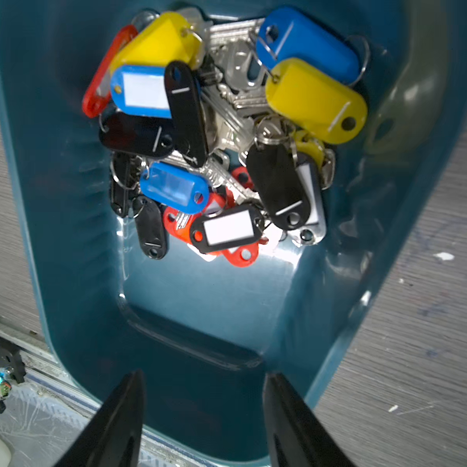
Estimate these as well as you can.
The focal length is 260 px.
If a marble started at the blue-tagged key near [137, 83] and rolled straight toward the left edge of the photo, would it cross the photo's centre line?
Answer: No.
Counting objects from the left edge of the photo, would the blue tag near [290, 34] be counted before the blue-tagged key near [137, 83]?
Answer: No.
